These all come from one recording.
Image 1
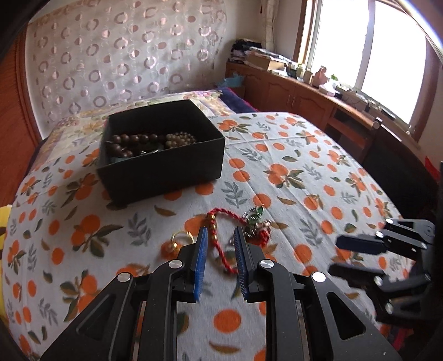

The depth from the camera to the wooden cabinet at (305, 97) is one hundred thirteen centimetres.
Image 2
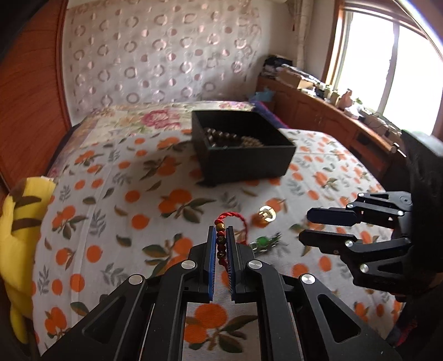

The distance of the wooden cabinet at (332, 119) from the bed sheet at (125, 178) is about one hundred fifty-four centimetres.
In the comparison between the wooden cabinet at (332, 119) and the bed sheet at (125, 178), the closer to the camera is the bed sheet.
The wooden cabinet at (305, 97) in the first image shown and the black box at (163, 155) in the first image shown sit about one hundred forty-two centimetres from each other.
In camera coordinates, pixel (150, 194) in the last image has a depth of twenty centimetres.
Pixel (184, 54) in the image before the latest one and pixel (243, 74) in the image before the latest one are seventy-two centimetres apart.
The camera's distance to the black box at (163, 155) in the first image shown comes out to fourteen centimetres.
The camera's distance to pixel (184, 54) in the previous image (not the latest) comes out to one hundred forty-six centimetres.
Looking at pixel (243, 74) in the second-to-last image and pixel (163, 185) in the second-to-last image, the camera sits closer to pixel (163, 185) in the second-to-last image.
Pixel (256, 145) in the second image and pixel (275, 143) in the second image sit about three centimetres from each other.
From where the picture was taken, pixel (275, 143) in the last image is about twenty-six centimetres away.
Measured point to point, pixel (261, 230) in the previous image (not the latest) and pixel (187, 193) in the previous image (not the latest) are nine centimetres apart.
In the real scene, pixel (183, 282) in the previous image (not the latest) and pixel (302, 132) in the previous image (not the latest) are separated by thirty-six centimetres, point to point.
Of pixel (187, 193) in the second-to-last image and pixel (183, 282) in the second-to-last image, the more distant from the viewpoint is pixel (187, 193) in the second-to-last image.
